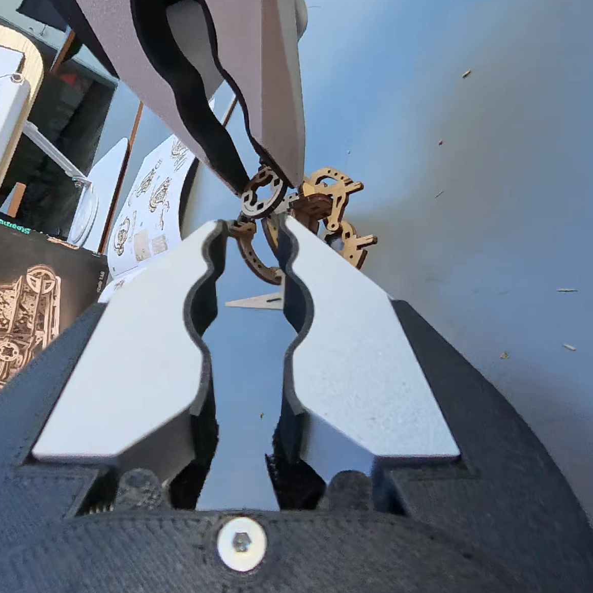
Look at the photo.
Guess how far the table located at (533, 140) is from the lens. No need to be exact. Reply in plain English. Around 14 centimetres.
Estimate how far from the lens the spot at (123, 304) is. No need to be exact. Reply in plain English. About 9 centimetres.
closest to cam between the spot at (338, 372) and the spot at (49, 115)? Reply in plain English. The spot at (338, 372) is nearer the lens.
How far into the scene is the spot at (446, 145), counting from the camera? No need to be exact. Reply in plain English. Somewhere near 17 centimetres.
